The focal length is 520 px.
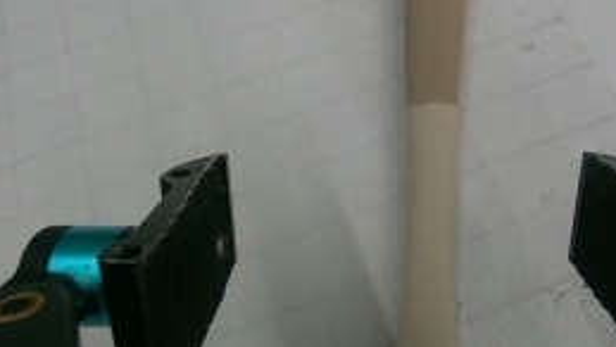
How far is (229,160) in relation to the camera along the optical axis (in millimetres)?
165

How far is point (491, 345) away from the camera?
130 millimetres

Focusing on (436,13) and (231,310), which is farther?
(436,13)

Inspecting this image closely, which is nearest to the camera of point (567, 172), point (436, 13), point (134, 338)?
point (134, 338)

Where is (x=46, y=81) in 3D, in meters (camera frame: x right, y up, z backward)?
(-0.092, 0.033, -0.191)

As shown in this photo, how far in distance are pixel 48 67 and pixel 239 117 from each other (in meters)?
0.08

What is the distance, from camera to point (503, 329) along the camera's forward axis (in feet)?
0.43

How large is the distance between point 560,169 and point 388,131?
0.169 ft

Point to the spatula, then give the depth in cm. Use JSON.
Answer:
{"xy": [434, 158], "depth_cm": 15.2}

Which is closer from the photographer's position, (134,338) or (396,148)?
(134,338)

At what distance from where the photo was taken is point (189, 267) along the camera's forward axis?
0.273 feet

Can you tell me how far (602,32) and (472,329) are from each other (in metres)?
0.11

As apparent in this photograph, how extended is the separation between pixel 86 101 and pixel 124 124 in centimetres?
1.9

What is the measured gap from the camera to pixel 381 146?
0.518 feet

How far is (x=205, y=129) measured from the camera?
171 millimetres

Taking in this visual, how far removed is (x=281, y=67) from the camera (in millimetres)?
176

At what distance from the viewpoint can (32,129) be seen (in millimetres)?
183

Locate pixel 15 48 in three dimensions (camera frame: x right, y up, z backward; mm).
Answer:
(-108, 46, -200)
